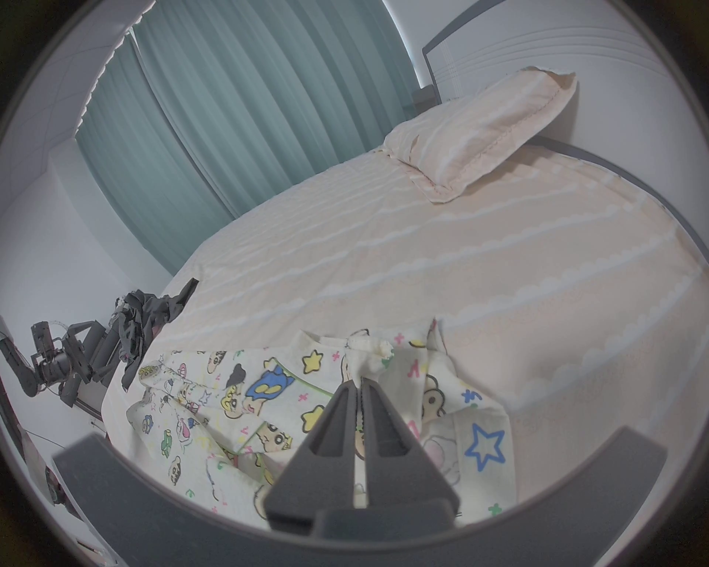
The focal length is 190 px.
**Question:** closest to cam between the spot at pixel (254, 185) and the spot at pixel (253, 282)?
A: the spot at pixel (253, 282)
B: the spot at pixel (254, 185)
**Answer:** A

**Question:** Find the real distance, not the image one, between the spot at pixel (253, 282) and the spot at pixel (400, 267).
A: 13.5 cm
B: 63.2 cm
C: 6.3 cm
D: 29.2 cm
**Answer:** D

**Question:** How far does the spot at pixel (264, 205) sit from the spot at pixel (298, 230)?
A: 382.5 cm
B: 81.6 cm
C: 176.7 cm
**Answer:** B

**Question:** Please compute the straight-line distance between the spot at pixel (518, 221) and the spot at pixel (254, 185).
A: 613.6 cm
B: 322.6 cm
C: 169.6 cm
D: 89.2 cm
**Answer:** C

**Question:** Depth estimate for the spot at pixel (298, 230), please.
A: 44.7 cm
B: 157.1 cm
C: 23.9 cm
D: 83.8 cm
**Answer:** A

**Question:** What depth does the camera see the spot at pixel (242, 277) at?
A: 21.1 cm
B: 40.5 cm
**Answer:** B

